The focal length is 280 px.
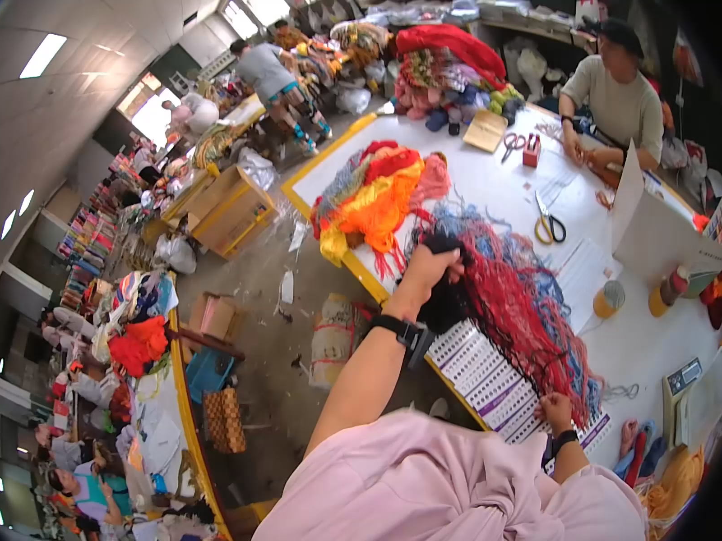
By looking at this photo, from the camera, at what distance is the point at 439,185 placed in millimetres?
973

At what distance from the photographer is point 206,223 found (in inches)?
85.81

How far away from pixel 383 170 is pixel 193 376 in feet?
6.453

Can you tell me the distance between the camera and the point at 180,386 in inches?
43.35

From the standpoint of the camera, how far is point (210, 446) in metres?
1.223

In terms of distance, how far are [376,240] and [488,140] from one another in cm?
65.2

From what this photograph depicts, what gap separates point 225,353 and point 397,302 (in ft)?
6.054

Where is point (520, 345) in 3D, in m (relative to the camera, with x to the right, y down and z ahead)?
(0.425, 0.193, 0.629)

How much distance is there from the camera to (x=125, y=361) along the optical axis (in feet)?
4.077

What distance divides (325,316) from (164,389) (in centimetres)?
102.6

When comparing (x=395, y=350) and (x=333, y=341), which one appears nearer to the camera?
(x=395, y=350)

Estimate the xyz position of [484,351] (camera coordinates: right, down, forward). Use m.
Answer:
(0.339, 0.216, 0.679)

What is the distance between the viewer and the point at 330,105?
3515 millimetres

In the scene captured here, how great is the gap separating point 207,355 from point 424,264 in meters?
1.931

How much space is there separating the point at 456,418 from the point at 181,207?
316.6 centimetres

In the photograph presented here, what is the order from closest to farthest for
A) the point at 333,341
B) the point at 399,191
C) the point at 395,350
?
1. the point at 395,350
2. the point at 399,191
3. the point at 333,341

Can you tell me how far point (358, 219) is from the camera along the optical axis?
960mm

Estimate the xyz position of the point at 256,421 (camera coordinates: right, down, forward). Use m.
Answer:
(-0.687, 1.025, 1.578)

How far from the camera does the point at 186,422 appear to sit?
969 millimetres

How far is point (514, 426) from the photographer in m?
0.547

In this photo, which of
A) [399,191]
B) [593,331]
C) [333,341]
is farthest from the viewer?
[333,341]

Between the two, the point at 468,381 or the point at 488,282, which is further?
the point at 488,282

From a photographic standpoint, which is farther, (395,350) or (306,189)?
(306,189)
